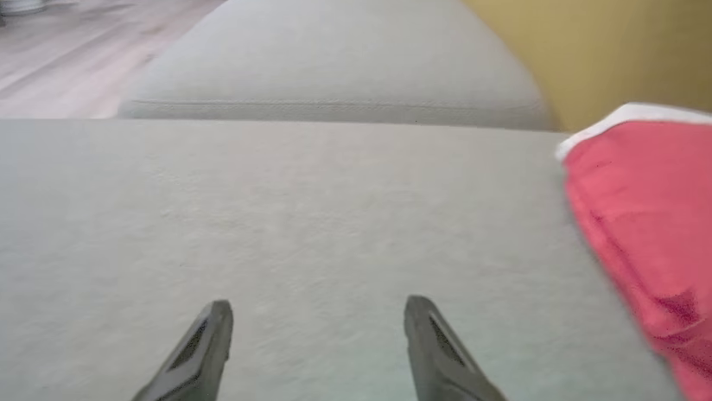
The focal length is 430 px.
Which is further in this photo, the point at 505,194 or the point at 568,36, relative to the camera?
the point at 568,36

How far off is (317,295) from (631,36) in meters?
0.473

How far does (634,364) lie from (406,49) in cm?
51.7

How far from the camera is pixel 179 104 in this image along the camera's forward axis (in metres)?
0.524

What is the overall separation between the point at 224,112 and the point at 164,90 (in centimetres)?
8.3

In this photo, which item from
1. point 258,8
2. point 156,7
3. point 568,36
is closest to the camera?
point 568,36

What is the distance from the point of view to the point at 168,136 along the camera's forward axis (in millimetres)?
322

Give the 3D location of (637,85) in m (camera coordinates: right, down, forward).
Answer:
(0.287, -0.115, 0.488)

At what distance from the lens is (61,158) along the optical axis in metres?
0.282

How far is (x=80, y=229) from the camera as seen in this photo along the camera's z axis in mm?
209

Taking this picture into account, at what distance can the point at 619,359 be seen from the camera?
0.164 metres

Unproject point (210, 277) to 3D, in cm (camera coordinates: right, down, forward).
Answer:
(-6.5, 3.4, 18.3)

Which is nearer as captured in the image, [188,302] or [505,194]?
[188,302]

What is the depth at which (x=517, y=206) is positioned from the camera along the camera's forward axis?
0.826 feet

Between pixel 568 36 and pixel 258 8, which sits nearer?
pixel 568 36

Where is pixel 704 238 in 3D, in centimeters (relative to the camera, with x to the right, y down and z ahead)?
(14.8, 1.7, 19.3)

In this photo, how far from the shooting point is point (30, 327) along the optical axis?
0.505 feet

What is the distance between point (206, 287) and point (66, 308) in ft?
0.194

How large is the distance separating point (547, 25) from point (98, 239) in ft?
2.174

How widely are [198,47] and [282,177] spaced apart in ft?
1.471

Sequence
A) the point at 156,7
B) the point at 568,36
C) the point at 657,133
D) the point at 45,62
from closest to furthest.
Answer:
the point at 657,133 < the point at 568,36 < the point at 45,62 < the point at 156,7

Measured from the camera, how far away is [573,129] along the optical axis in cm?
56.5

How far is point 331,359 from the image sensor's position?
0.499 feet
